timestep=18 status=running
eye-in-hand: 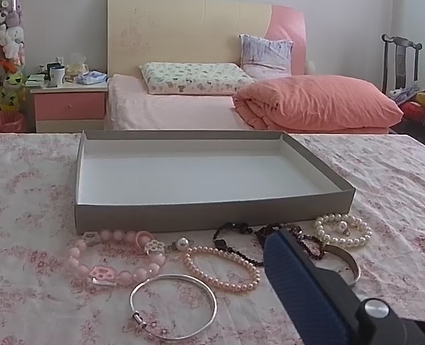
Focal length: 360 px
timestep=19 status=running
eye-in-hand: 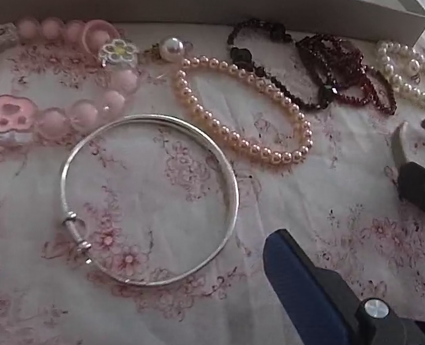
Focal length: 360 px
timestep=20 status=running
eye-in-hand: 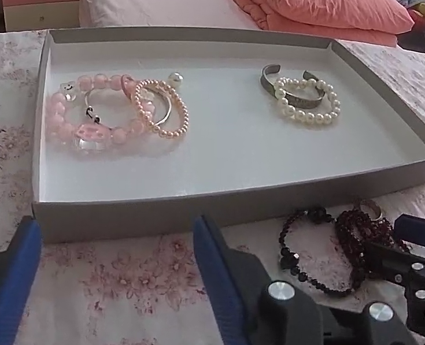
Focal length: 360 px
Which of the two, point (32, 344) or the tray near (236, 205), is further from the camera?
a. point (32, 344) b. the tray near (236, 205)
b.
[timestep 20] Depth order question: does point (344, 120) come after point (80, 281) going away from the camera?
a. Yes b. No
a.
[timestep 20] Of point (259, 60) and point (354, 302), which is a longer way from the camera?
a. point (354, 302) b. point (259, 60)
b.
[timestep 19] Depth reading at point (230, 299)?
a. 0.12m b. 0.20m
a.
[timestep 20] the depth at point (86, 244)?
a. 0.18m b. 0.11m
a.
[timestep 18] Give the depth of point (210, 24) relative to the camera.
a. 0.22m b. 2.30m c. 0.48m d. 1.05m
b.
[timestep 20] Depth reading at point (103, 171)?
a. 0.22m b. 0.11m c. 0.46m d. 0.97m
a.
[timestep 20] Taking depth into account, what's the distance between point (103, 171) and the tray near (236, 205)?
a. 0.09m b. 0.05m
a.
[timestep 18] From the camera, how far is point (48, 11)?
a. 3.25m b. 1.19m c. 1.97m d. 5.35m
c.
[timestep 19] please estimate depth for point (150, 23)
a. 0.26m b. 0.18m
b.
